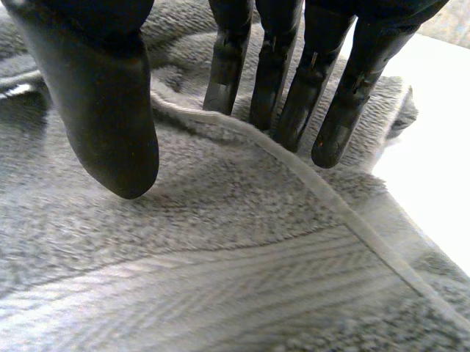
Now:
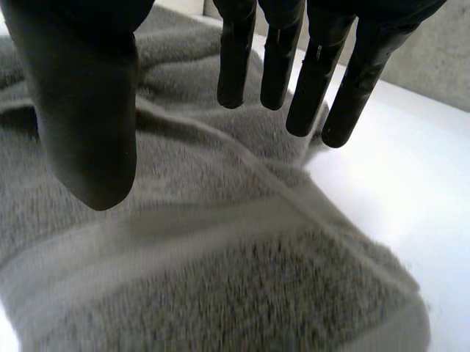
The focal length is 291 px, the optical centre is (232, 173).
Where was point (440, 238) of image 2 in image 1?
out of view
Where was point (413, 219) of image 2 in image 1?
out of view
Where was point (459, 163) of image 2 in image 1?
out of view
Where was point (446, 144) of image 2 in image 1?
out of view
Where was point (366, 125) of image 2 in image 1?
[453, 109]
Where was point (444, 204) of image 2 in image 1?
out of view
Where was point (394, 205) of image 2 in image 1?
out of view
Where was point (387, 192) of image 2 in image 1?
out of view
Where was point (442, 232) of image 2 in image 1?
out of view
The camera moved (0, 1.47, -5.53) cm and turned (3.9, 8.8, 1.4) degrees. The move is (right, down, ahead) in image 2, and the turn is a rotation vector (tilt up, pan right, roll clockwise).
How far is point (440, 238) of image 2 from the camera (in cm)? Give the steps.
In image 1: out of view, so can't triangulate
Depth ≈ 22.8 cm
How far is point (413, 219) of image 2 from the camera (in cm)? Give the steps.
In image 1: out of view, so can't triangulate
Depth ≈ 24.2 cm
